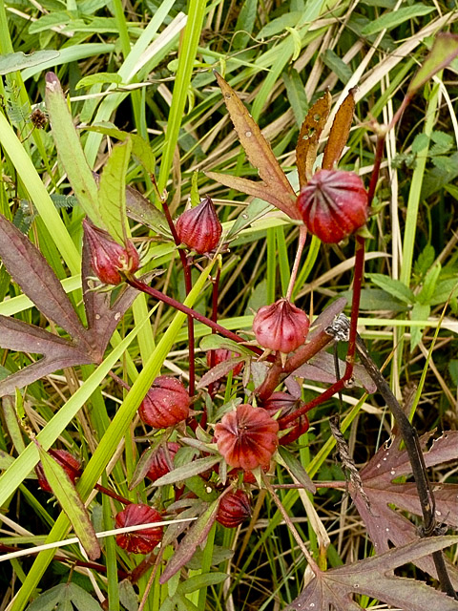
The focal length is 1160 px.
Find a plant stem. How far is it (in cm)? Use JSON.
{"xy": [187, 292], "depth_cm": 60.6}
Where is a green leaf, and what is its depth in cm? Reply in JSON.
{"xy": [71, 149], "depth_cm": 55.4}
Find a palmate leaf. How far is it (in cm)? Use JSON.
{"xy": [258, 158], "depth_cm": 51.4}
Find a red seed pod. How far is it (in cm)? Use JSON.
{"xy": [333, 204], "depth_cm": 44.3}
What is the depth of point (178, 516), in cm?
59.4
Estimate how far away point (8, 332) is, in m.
0.579
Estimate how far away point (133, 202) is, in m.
0.599
